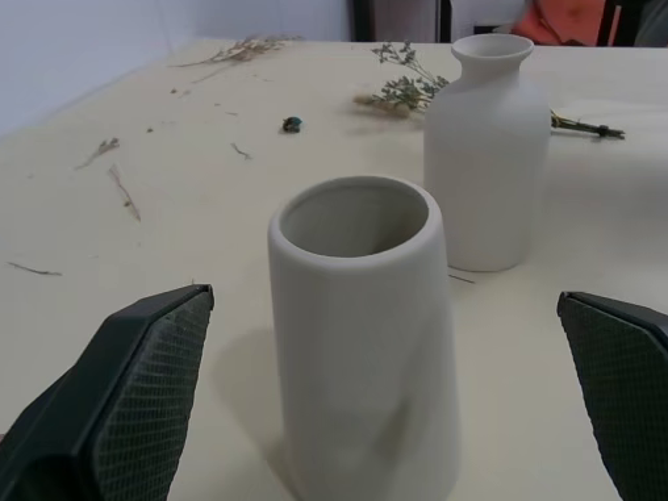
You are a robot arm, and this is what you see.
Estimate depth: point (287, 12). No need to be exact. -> 41in
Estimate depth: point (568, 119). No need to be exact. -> 19in
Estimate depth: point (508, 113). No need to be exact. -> 10in
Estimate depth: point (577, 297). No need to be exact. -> 4in
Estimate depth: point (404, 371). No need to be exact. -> 6in
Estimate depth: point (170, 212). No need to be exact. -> 16in
